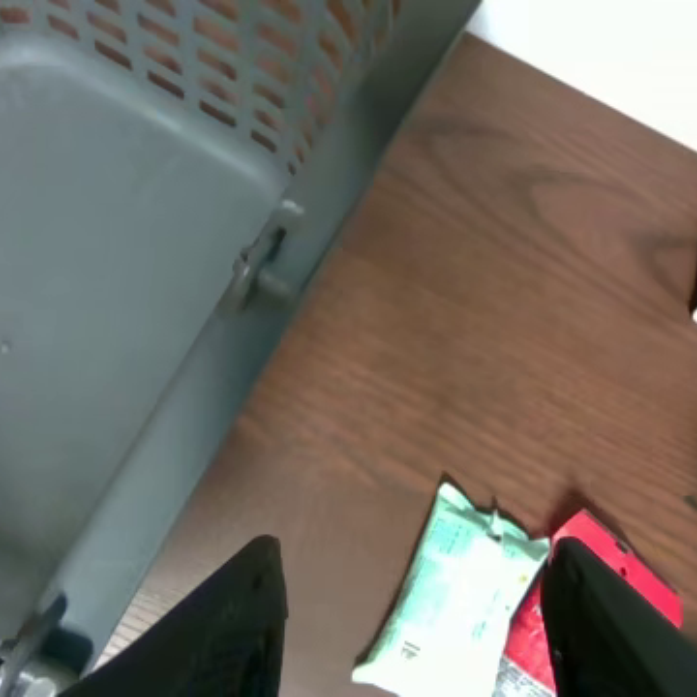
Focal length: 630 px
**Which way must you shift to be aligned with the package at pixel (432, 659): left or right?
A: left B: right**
B

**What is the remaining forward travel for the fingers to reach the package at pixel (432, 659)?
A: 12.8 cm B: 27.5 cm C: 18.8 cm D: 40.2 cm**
C

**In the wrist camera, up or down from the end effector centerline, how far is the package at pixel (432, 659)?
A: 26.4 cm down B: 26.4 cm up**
A

